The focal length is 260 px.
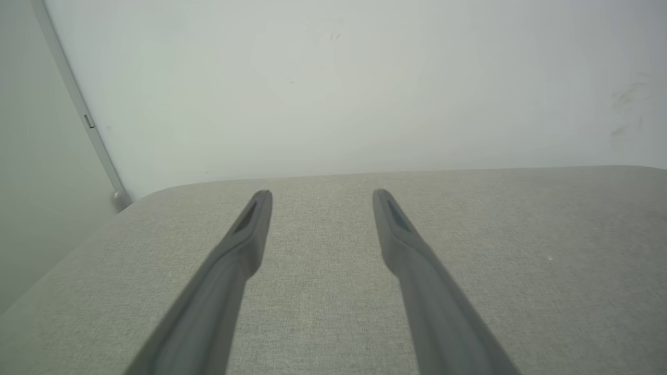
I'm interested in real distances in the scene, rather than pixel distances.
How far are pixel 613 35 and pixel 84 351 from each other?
1.053m

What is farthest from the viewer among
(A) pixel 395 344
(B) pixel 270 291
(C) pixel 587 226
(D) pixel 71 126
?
(D) pixel 71 126

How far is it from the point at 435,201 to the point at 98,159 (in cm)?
89.1

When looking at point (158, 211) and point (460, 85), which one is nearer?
point (158, 211)

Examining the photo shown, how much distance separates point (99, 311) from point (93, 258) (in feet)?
0.392

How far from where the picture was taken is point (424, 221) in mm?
345

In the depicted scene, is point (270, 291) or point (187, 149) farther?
point (187, 149)

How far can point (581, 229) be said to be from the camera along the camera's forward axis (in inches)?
12.22

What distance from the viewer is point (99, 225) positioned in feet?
2.259

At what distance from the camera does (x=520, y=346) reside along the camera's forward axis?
0.661ft

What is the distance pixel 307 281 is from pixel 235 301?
210 millimetres

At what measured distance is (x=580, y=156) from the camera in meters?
0.675

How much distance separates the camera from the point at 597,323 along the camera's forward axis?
0.210m

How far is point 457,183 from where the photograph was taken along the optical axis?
44.8 centimetres

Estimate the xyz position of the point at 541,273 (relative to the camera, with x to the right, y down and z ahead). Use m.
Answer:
(0.216, 0.099, 0.258)

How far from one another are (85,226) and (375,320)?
2.724 ft

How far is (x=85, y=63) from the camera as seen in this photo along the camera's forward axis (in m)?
0.609

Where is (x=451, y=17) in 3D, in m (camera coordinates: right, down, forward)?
(0.255, -0.352, 0.545)

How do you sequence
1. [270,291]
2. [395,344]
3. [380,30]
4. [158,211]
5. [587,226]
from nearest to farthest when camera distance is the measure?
[395,344] → [270,291] → [587,226] → [158,211] → [380,30]

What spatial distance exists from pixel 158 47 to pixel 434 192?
69.8cm

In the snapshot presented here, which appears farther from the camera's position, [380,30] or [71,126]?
[71,126]

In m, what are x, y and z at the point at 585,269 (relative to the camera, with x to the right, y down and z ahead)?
(0.267, 0.097, 0.258)

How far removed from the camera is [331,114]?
2.109 ft
